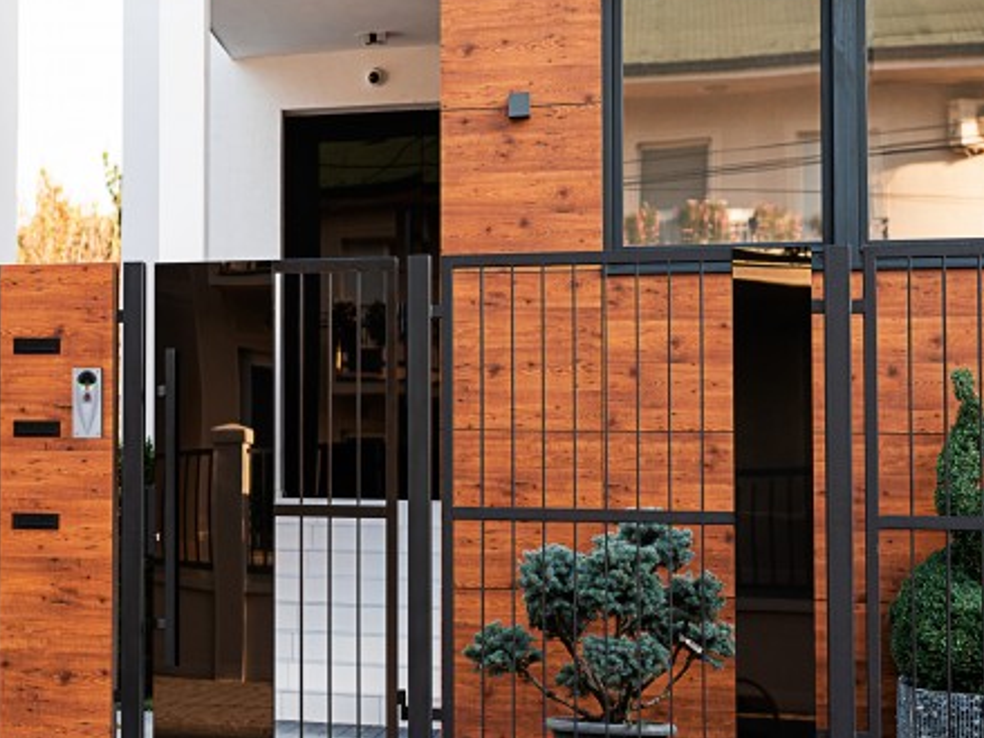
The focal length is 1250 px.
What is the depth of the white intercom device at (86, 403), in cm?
541.8
